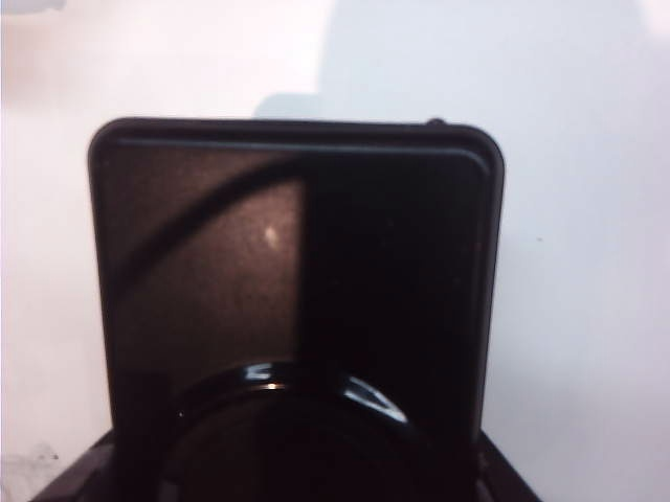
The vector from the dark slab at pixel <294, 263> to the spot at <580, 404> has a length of 10.5 cm.
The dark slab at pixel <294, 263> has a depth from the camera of 8.1 cm.
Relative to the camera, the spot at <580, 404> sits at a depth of 13.8 cm.
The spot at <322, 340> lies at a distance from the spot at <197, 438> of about 2.8 cm.
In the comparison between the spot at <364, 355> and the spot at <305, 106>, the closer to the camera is the spot at <364, 355>.
